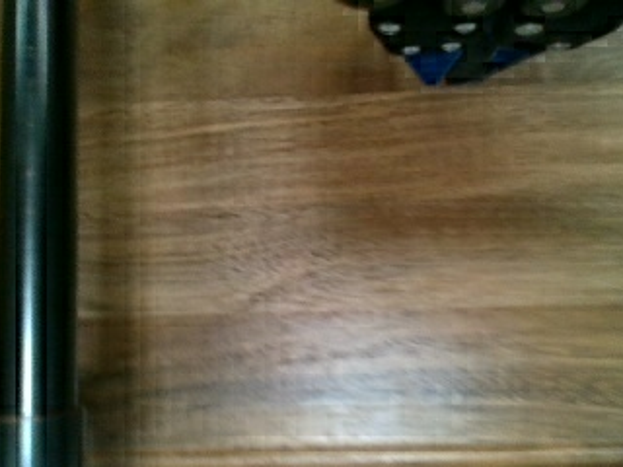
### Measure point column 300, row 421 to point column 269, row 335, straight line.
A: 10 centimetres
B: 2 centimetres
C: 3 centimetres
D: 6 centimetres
C

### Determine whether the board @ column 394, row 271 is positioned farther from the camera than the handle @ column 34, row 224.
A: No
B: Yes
B

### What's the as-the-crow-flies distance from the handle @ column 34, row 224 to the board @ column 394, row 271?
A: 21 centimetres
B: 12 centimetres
B

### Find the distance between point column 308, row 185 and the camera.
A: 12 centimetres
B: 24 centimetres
B

